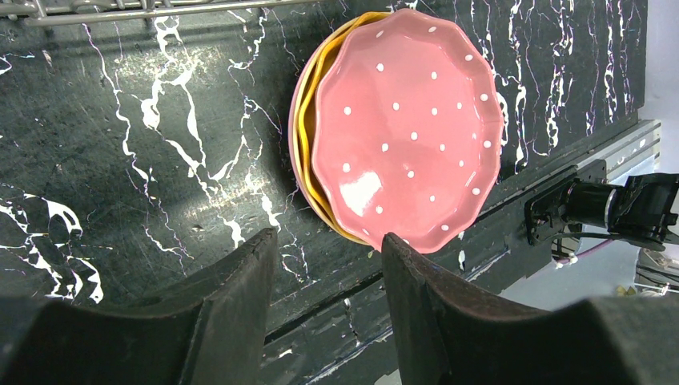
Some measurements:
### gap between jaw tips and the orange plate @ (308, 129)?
roughly 11.7 centimeters

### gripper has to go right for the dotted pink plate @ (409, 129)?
yes

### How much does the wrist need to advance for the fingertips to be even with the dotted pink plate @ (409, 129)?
14.9 centimeters more.

